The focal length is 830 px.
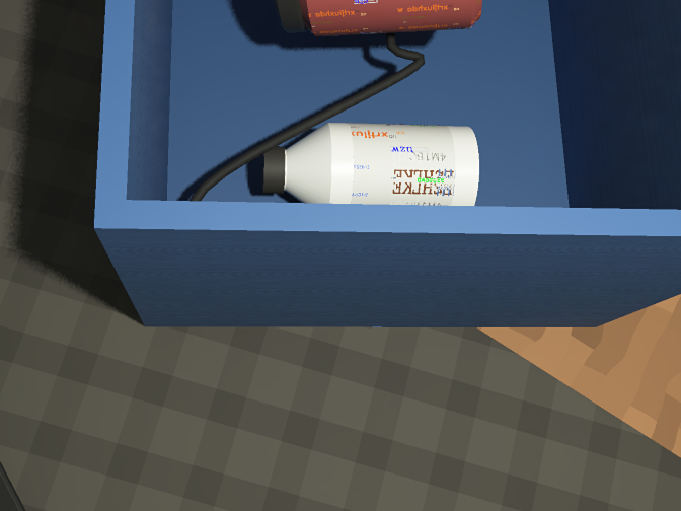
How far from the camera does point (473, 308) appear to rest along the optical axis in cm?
49.0

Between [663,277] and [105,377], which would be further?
[105,377]

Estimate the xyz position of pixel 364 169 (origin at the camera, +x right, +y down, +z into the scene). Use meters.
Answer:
(0.014, -0.052, 0.504)

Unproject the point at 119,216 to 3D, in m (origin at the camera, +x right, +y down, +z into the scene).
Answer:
(-0.085, -0.015, 0.316)

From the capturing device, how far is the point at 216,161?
55.6cm

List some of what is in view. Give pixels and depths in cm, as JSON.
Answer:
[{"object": "bottle", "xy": [377, 165], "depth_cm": 50.5}]

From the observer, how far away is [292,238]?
0.335 m

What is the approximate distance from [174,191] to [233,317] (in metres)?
0.103

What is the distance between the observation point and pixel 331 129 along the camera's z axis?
51.3 centimetres

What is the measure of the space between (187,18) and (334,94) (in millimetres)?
117

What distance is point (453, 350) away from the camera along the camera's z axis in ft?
1.801

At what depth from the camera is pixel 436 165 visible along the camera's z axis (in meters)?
0.511

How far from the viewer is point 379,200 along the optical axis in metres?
0.513

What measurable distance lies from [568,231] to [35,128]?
36.9 cm

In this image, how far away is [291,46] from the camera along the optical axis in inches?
23.05

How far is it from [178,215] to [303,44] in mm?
302

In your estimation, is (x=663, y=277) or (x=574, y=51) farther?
(x=574, y=51)
